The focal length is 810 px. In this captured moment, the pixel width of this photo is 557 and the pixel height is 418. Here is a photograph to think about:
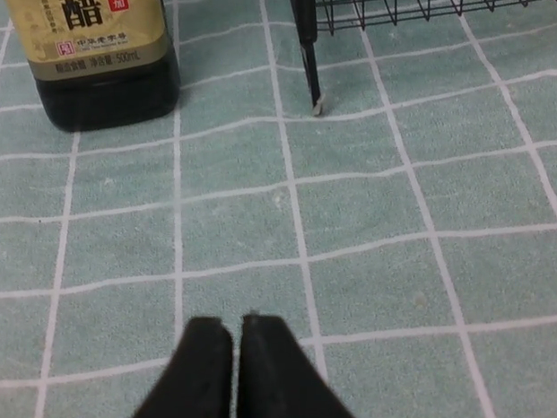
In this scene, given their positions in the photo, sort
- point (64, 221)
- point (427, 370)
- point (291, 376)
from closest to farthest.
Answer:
point (291, 376) → point (427, 370) → point (64, 221)

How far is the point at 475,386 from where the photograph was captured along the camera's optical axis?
10.31 inches

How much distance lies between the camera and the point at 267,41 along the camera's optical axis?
1.329 ft

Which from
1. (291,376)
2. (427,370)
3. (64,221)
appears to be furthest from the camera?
(64,221)

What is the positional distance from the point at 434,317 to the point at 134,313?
105 mm

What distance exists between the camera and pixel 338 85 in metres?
0.376

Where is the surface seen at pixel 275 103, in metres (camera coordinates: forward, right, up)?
(0.370, -0.001, 0.048)

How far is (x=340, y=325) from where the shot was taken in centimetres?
28.1

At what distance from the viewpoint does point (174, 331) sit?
0.931 feet

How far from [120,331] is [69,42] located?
0.125 metres

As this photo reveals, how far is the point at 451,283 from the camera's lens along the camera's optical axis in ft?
0.955

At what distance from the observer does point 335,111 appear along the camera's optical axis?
36.2 cm

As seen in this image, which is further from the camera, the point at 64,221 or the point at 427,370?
the point at 64,221

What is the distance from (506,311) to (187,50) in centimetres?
20.9

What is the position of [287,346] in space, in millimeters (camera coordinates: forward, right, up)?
(105, 1, -18)

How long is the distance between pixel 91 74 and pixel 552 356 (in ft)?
0.690

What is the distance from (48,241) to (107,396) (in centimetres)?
8.0

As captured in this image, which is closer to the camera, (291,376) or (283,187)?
(291,376)

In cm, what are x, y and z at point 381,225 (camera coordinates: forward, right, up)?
(31.3, 3.9, -0.6)

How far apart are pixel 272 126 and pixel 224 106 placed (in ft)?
0.091

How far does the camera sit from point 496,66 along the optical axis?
0.375m

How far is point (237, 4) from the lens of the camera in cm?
43.2

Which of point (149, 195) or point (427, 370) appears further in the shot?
point (149, 195)
